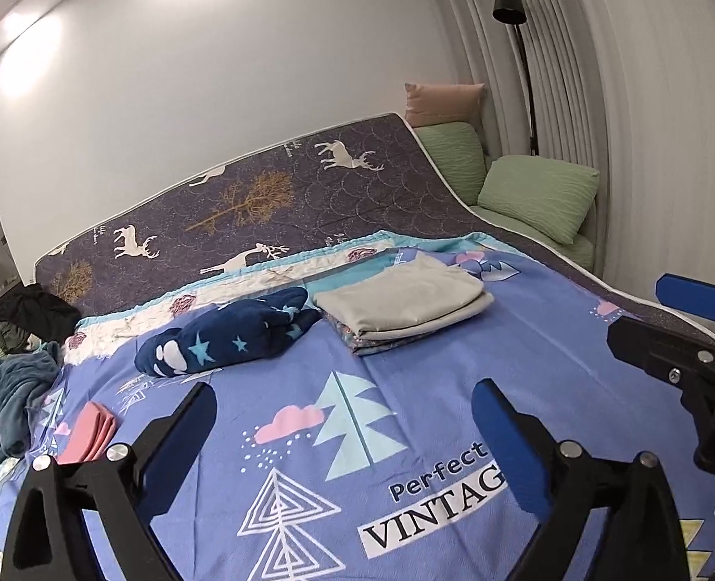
Depth ordering question: point (370, 49) in front of the navy garment located at (226, 333) relative to the camera? Reply YES or NO.
NO
Between the navy garment located at (226, 333) and point (181, 73), how far is it? Reply in plain English.
Around 1367 millimeters, point to point.
Point (246, 181) — depth? Reply in plain English.
It's about 1199 millimeters away.
